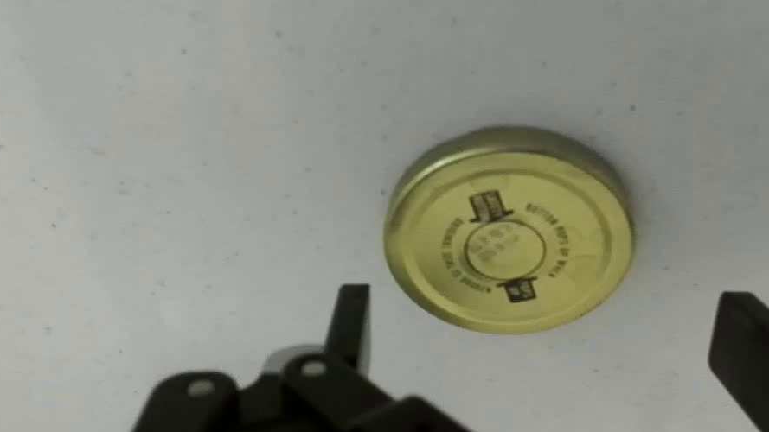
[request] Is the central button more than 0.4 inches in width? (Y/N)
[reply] Y
